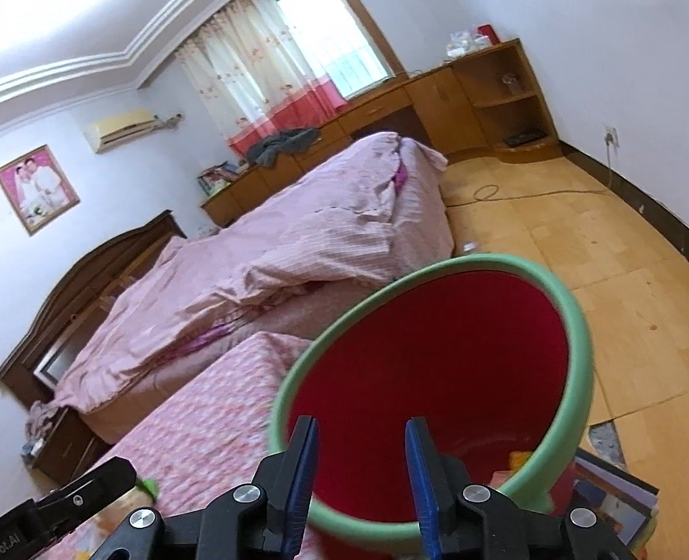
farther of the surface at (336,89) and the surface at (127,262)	the surface at (336,89)
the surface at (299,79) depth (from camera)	10 feet
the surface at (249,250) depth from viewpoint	4 feet
